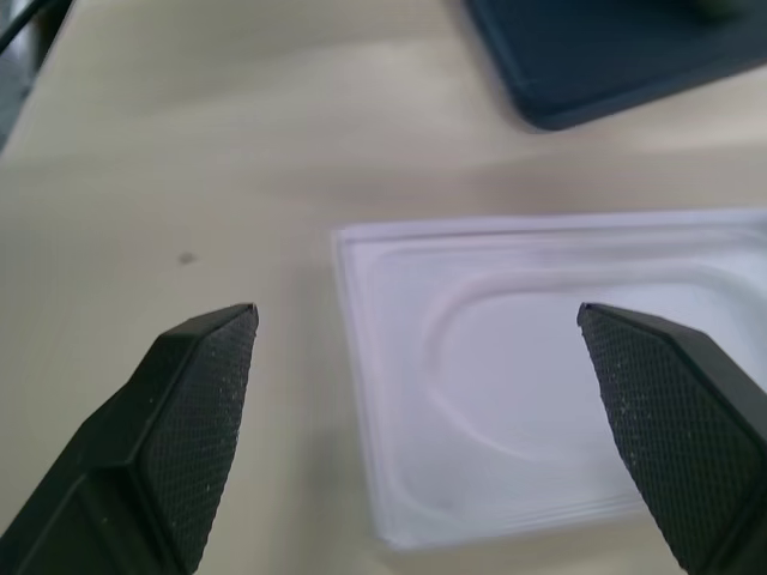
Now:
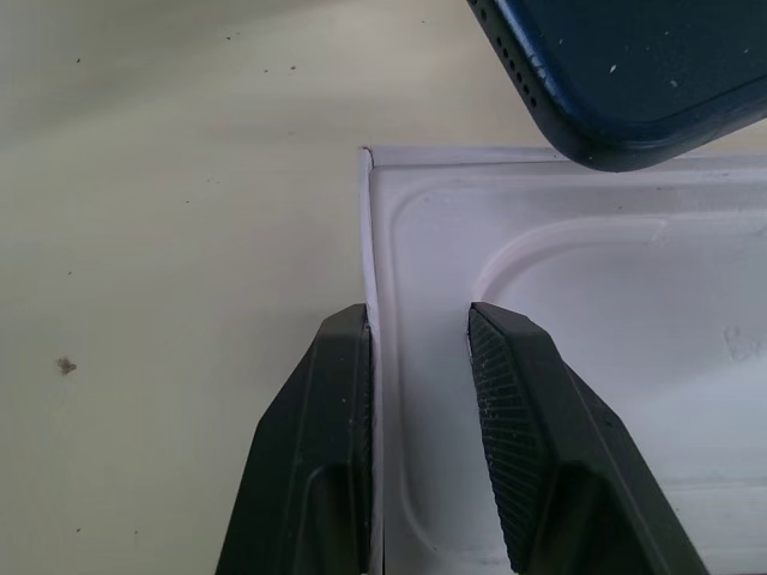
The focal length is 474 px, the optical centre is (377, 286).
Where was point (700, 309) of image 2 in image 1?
[614, 261]
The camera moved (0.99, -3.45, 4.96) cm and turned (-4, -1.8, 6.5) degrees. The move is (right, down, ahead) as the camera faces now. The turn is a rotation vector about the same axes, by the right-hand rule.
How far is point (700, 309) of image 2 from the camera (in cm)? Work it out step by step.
Same point in image 1: (614, 261)
Lens distortion: small
Without the rotation = (614, 261) rotated by (4, 1.8, -6.5) degrees = (629, 199)
Parallax in y = 199 − 309 = -110 px
Pixels from centre = 199 − 286 = -87 px
Depth = (focal length × move down − pixels from centre × move ahead) / parallax = (474 × (-3.45) − (-87) × 4.96) / (-110) = (-1635.3 − (-431.52)) / (-110) = -1203.78 / (-110) = 10.9 cm
